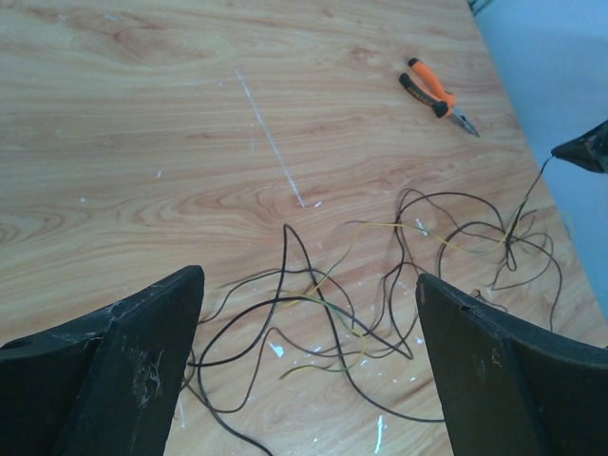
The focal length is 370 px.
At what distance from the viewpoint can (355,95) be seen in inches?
19.36

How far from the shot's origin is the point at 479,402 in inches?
3.67

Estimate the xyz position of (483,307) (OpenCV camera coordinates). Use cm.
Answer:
(4.8, 2.1, 10.3)

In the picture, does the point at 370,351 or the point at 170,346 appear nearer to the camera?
the point at 170,346

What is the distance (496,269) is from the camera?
1.769 feet

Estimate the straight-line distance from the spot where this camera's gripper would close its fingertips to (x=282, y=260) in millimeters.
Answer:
220

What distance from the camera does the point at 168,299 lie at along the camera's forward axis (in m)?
0.115

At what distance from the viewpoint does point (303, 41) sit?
47.0cm

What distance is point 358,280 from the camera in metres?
0.408

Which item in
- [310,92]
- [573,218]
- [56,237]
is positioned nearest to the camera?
[56,237]

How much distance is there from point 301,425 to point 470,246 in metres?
0.341

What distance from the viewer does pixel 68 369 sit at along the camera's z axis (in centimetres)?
6.8

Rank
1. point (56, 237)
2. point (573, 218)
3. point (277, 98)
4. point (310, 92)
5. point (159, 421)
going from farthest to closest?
point (573, 218)
point (310, 92)
point (277, 98)
point (56, 237)
point (159, 421)

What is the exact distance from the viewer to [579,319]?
24.29 inches

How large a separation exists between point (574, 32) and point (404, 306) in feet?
2.059

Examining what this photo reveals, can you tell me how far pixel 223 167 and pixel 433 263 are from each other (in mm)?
287

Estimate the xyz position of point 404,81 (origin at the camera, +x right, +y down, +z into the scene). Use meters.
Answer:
(0.138, -0.220, 0.541)

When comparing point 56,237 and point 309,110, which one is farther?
point 309,110

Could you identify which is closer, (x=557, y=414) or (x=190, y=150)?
(x=557, y=414)

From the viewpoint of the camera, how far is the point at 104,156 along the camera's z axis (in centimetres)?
31.0

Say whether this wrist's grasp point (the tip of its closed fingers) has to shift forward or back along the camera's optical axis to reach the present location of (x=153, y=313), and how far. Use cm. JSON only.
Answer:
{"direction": "back", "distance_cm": 4.5}

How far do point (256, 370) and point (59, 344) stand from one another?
0.885ft

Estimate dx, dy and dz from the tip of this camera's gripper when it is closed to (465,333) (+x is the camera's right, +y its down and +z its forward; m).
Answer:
(0.043, 0.010, -0.048)

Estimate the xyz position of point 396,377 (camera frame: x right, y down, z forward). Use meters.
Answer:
(0.093, 0.157, 0.396)

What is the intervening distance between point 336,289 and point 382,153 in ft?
0.656

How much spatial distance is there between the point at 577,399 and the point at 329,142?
40.7 cm

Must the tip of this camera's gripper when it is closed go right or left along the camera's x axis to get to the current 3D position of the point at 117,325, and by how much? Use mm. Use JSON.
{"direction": "left", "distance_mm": 45}
